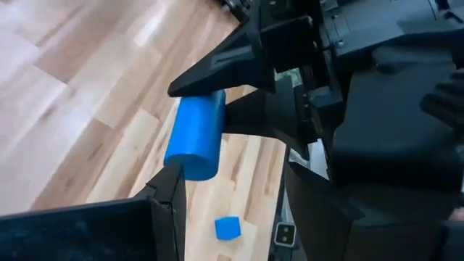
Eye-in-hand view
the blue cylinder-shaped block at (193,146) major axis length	5.0 cm
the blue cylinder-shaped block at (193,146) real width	2.8 cm
